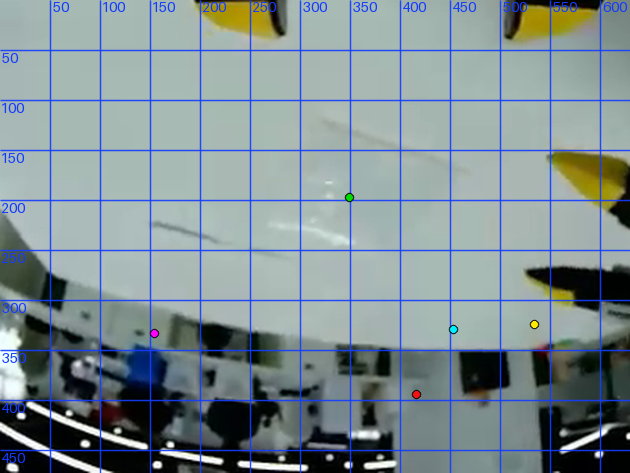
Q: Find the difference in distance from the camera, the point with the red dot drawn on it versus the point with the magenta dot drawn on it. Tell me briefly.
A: 42.3 cm behind.
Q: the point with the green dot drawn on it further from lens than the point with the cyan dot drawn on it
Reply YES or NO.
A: NO
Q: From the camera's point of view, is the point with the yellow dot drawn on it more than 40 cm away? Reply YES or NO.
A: YES
